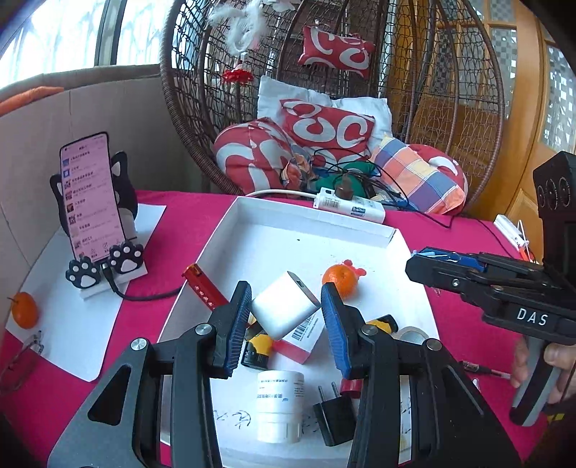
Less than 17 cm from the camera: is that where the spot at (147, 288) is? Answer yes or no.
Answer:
No
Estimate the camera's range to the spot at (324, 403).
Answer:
It's roughly 13.6 cm from the lens.
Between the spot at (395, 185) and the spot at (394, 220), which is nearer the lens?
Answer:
The spot at (394, 220) is the nearer one.
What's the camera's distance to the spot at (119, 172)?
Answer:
Roughly 21.7 cm from the viewpoint.
